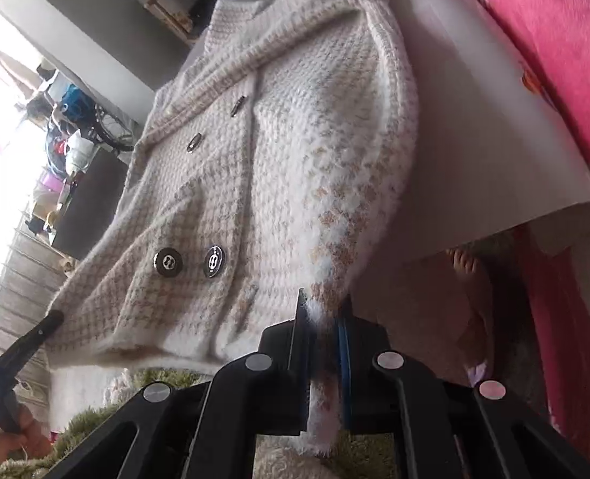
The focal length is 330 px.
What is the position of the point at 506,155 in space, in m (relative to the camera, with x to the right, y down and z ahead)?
(0.119, -0.047, 0.156)

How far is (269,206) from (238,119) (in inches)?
5.43

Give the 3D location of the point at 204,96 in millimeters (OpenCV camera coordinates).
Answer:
(-129, -195, 417)

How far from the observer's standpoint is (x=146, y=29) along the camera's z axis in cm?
156.7

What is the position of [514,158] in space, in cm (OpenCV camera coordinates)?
(12.2, -4.4, 15.2)

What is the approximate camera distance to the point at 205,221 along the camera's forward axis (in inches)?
11.74

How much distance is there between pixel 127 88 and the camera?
61.96 inches

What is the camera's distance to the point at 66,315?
0.30m

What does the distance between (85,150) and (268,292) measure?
1.67 metres

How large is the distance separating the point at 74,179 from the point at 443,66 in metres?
1.70

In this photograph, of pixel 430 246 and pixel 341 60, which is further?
pixel 341 60

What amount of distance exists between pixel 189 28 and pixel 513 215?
1.74 meters

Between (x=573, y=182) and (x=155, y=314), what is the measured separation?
0.32 m

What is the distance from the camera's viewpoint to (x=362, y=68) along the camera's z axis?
241 mm

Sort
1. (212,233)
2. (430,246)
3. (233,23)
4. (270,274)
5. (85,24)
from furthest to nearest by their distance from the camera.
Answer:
(85,24) > (233,23) > (212,233) > (270,274) > (430,246)

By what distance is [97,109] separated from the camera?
1823mm

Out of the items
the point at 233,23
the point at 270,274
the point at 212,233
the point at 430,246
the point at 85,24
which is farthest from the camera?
the point at 85,24

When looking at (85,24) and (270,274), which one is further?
(85,24)

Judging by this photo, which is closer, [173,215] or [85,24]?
[173,215]

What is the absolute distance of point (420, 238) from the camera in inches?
7.05

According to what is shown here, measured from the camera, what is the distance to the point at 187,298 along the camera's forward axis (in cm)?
27.0

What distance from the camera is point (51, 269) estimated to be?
2106 millimetres

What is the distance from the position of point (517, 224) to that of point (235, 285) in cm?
20.1
